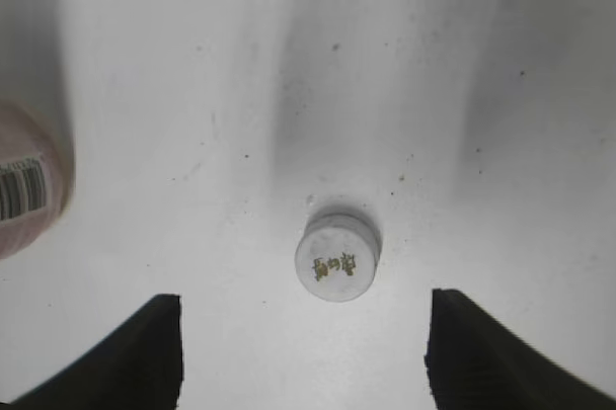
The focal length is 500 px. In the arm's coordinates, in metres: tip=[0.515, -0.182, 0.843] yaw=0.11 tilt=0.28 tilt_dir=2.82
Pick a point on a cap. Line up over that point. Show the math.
Cap: pixel (336, 261)
Spot straight below the gripper: (343, 252)
Offset right in the image: about -0.002 m
Offset up in the image: about -0.004 m
Image right, in the arm's axes = (cos(yaw), sin(yaw)) = (cos(0.11), sin(0.11)) = (0.994, 0.110)
Image up, in the arm's axes = (-sin(yaw), cos(yaw)) = (-0.110, 0.994)
Move = offset right * image right + offset up * image up = -0.002 * (0.994, 0.110) + (-0.004) * (-0.110, 0.994) = (-0.002, -0.004) m
Target = tip + move = (0.515, -0.182) + (-0.002, -0.004) = (0.513, -0.186) m
Length of the move = sqrt((-0.002)^2 + (-0.004)^2) = 0.004 m
Lined up before moving (within 0.02 m)? 0.004 < 0.02, so yes
